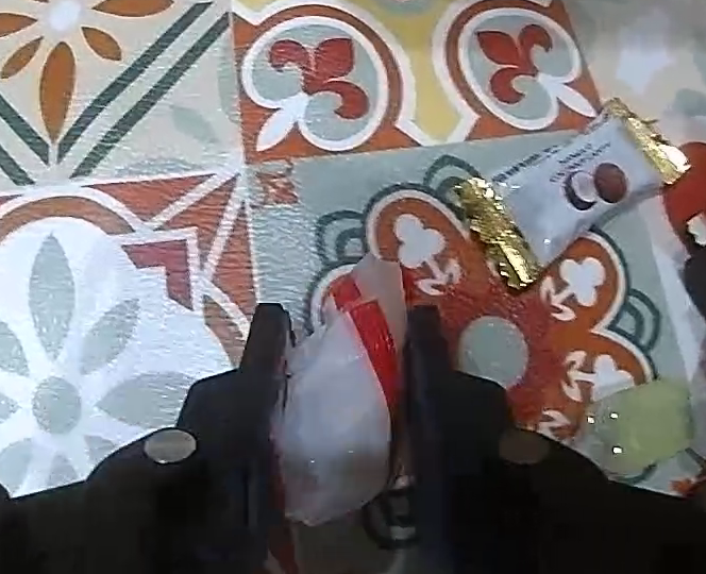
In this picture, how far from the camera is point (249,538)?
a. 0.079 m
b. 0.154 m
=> a
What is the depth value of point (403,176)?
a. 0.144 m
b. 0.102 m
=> a
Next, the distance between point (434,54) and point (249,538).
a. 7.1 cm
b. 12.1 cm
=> b
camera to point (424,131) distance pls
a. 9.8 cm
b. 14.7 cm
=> b
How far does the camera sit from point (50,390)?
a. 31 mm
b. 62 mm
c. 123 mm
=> c
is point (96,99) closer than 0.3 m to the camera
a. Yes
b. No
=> a
